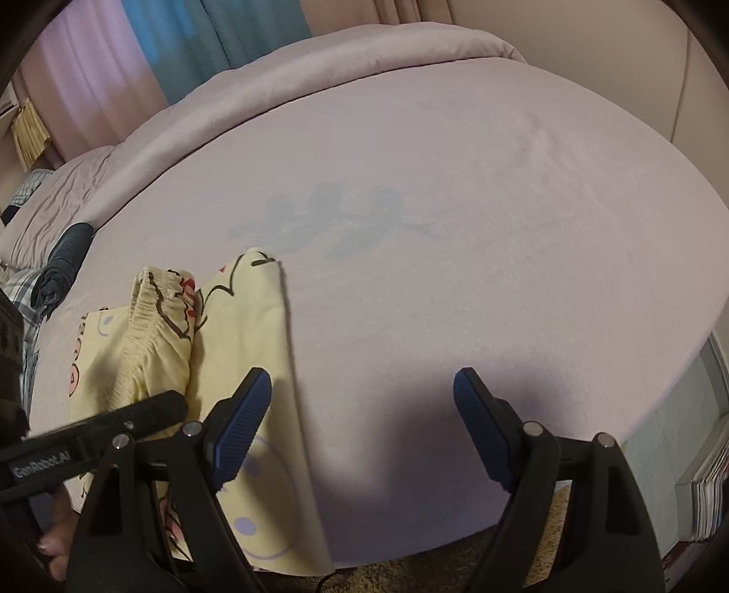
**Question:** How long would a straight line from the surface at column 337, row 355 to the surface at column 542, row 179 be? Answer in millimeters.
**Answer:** 201

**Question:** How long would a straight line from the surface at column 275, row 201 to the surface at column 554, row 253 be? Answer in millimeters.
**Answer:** 226

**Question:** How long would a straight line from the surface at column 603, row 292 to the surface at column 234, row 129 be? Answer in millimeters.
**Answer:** 639

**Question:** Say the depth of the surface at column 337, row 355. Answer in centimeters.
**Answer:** 13.7

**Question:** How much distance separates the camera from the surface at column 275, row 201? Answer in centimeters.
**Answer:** 23.3

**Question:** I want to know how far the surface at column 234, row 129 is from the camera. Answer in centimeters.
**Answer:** 45.6

